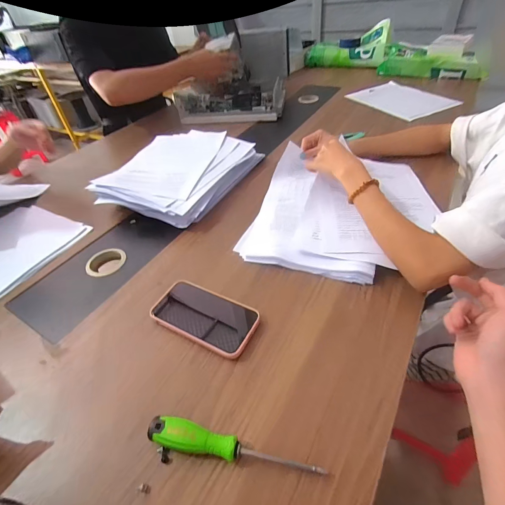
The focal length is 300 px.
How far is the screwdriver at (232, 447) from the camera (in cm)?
30.4
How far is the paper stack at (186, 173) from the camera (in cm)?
71.0
